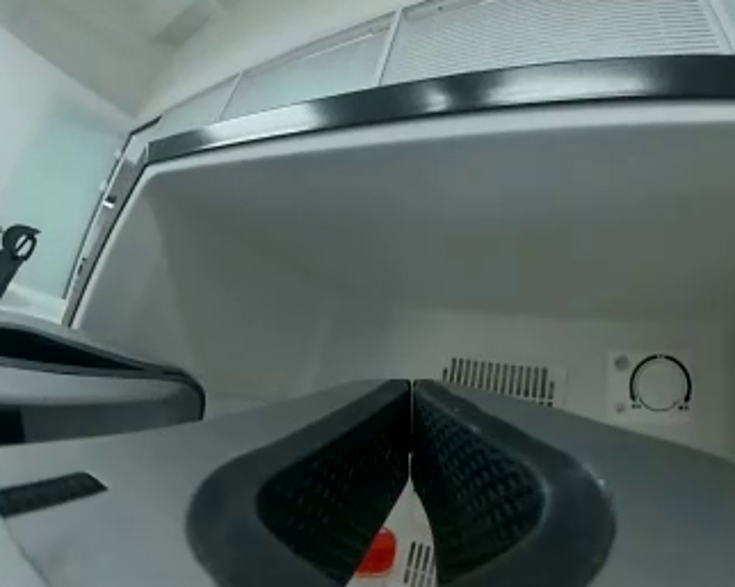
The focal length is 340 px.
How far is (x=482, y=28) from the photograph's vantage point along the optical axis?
89.3 centimetres

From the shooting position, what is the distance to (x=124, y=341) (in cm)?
18.7

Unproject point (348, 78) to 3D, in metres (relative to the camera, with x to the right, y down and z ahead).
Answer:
(-0.097, -0.856, 1.216)

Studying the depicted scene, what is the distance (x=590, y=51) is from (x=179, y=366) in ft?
3.66

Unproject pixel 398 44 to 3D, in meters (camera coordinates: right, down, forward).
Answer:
(0.101, -0.951, 1.101)

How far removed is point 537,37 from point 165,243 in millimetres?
1127

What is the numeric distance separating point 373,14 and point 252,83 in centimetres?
82.0

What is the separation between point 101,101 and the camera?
272.1 centimetres

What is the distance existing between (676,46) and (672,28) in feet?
0.24

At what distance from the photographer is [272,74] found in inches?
61.60

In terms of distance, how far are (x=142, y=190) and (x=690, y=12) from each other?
127.1 centimetres

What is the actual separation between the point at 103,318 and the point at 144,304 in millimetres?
26

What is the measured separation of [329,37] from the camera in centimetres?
135.0

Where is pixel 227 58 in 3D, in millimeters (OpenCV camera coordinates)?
(-1023, -1562, 1961)

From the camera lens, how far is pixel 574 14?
708 millimetres

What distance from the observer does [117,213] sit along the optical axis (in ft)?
0.65

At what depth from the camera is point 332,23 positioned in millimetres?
1361

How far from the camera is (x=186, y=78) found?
7.770 ft
